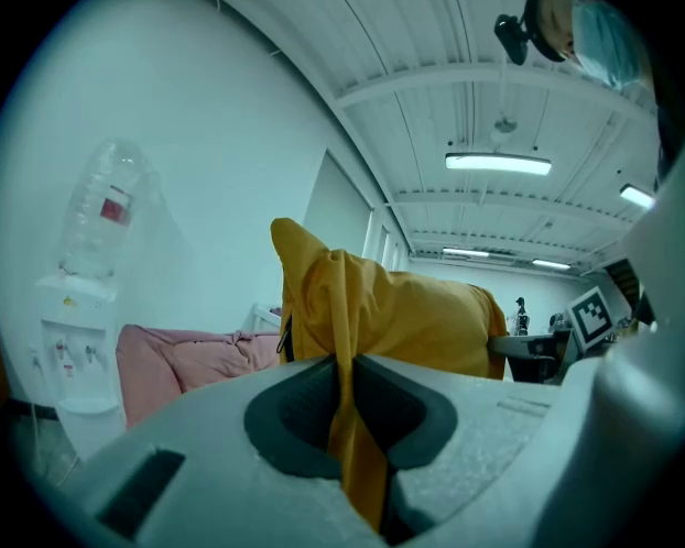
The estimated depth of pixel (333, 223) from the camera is 2.0 m.
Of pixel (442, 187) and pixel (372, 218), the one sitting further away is pixel (372, 218).
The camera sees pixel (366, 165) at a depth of 2.2 m.
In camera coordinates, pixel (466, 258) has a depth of 4.0 m.
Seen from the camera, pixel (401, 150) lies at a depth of 1.8 m.
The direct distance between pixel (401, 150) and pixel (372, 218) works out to 1.3 m.
